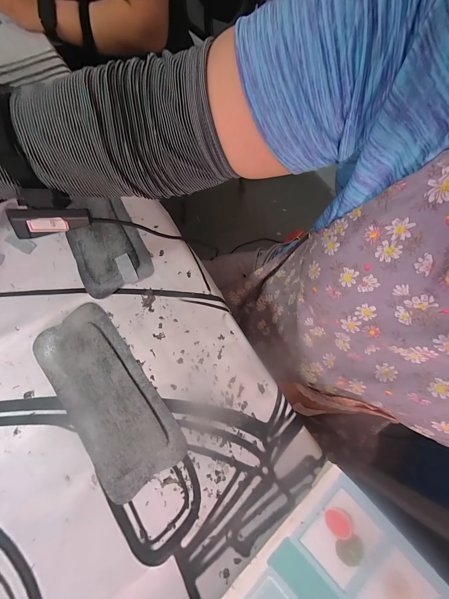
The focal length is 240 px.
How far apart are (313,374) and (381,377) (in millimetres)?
85

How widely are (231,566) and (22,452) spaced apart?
0.26m

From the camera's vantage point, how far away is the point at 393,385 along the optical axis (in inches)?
10.40

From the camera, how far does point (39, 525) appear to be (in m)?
0.26

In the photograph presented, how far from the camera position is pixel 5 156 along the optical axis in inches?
8.40

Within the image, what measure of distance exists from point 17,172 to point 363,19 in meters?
0.28

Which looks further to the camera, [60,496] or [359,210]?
[60,496]

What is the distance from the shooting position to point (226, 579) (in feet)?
0.79

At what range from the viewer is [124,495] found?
26.2 centimetres

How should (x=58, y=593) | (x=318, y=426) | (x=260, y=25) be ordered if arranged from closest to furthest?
(x=260, y=25) < (x=58, y=593) < (x=318, y=426)

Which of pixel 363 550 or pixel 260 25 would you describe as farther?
pixel 363 550

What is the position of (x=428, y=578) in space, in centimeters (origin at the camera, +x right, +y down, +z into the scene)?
(20.7, 28.4, 24.5)

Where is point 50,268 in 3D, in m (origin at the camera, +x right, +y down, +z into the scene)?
(-0.257, -0.046, 0.354)

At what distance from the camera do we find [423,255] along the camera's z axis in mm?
193

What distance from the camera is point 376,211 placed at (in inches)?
7.93

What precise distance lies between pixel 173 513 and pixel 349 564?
18.8cm

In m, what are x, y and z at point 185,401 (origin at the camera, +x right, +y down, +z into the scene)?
(-0.048, 0.126, 0.299)

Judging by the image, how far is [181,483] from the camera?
0.27 metres

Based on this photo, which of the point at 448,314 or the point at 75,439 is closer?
the point at 448,314

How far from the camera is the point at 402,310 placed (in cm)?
22.4

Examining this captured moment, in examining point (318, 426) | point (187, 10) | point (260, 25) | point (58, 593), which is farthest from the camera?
point (187, 10)

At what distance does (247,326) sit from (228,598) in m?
0.37

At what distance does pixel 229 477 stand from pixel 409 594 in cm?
20.7
